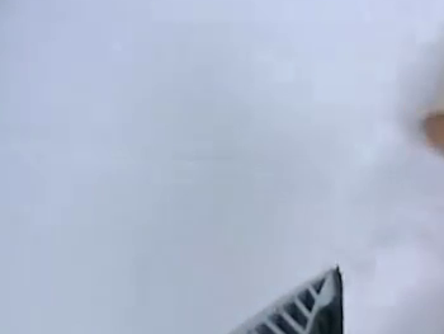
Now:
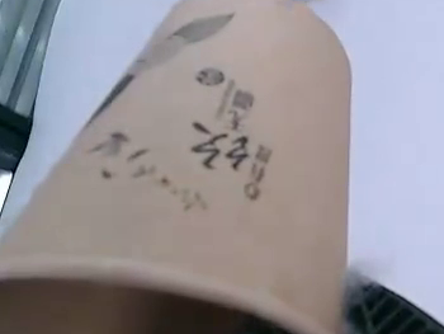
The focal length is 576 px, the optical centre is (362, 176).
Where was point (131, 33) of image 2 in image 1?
out of view
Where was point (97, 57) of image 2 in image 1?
out of view
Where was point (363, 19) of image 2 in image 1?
out of view
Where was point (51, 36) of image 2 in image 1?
out of view
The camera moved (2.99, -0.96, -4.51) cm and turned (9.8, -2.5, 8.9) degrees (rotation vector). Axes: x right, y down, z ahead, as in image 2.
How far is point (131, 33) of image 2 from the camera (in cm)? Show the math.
In image 1: out of view, so can't triangulate
Estimated depth ≈ 42.4 cm
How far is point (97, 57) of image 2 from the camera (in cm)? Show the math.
In image 1: out of view, so can't triangulate
Estimated depth ≈ 42.8 cm
